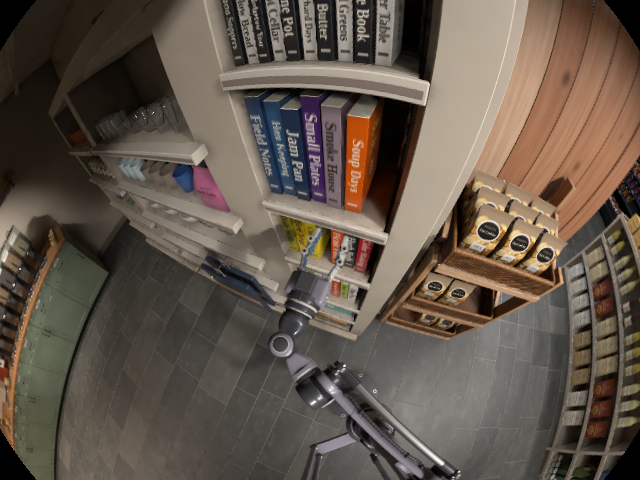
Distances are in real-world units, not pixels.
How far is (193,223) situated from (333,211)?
877 mm

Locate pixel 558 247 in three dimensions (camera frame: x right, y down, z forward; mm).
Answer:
(823, 26, 456)

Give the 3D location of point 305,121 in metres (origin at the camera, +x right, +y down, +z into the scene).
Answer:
(-0.025, -0.203, 0.347)

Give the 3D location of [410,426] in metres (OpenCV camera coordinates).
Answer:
(0.666, 1.372, 1.148)

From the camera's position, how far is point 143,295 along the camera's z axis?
5.985 feet

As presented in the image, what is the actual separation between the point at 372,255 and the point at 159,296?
2.161m

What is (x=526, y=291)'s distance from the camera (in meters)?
0.601

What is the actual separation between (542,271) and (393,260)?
2.150ft

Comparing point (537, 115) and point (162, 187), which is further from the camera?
point (162, 187)

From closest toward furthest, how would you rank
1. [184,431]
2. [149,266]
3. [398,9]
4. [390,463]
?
[398,9]
[390,463]
[184,431]
[149,266]

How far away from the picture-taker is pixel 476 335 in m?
1.457

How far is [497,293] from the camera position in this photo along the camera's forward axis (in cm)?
94.9

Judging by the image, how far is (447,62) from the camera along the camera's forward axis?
0.539 ft

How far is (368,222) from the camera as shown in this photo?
0.482 metres

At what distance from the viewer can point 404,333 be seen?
5.110 ft

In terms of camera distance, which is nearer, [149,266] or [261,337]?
[261,337]

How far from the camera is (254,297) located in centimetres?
100.1

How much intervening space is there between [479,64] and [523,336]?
2394 millimetres

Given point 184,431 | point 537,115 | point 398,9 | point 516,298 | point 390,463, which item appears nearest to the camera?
point 398,9

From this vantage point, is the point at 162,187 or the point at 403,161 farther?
the point at 162,187

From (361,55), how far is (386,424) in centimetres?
80.1

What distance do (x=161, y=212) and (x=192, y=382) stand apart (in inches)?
54.51

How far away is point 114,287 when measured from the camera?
187.7 centimetres
